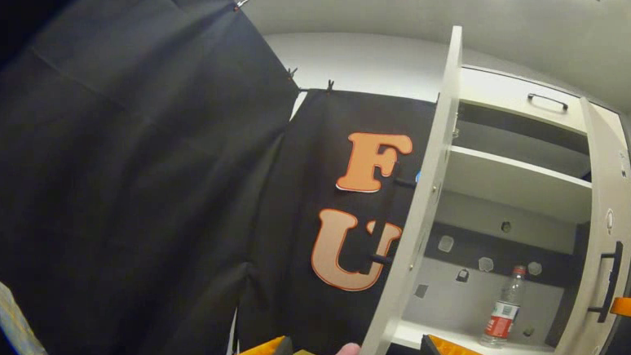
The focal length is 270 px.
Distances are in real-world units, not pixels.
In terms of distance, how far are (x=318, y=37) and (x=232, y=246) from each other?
68.66 inches

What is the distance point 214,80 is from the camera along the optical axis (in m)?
0.750

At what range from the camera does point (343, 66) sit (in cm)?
149.7

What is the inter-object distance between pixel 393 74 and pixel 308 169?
2.727ft

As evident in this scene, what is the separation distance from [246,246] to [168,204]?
1.234 ft

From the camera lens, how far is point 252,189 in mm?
978

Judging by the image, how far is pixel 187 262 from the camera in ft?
2.415

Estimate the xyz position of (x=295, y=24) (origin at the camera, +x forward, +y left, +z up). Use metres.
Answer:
(1.785, 0.223, 1.424)

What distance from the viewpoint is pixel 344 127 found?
116.3 centimetres

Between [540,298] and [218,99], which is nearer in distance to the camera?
[540,298]

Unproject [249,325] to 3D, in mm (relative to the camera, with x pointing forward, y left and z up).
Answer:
(839, 282, -628)

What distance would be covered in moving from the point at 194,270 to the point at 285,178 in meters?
0.545

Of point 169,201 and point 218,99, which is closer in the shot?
point 169,201

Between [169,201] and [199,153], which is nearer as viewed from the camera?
[169,201]

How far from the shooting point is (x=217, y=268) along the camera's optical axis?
832mm

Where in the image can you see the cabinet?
(519, 160)

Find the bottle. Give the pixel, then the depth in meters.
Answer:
(505, 309), 0.377 meters

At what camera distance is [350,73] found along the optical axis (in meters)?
1.448

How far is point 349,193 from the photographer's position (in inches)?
39.14
